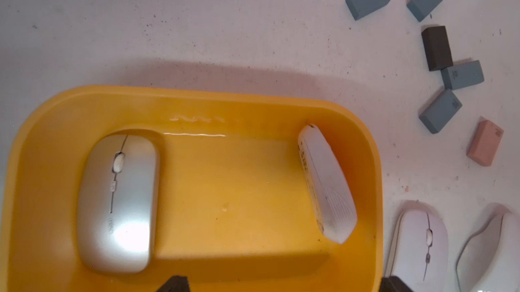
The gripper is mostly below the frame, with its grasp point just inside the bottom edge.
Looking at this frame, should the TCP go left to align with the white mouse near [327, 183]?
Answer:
Nope
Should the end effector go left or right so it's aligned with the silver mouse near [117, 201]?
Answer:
Left
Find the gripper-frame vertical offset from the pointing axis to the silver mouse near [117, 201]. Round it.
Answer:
2cm down
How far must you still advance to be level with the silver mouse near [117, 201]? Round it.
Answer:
9cm
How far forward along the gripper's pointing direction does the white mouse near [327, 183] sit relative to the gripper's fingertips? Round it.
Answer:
9cm
